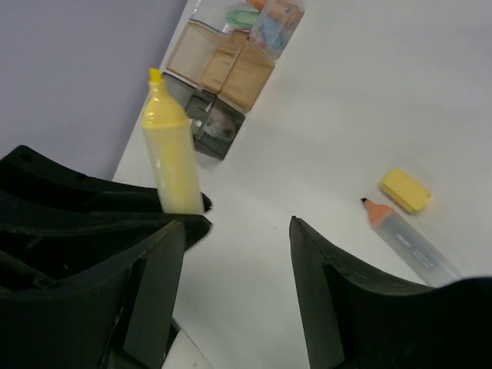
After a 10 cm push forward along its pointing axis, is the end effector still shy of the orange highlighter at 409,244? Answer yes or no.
no
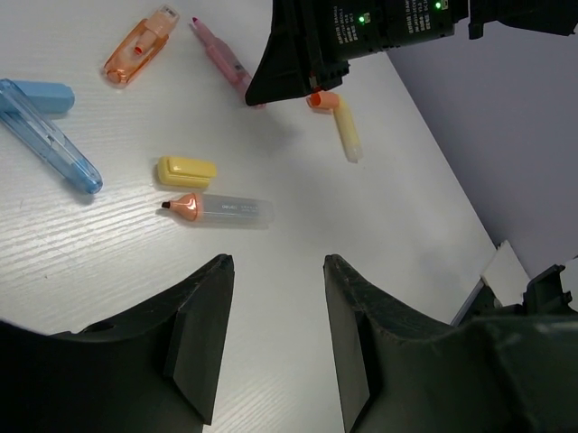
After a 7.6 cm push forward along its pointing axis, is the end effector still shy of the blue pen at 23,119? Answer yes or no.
yes
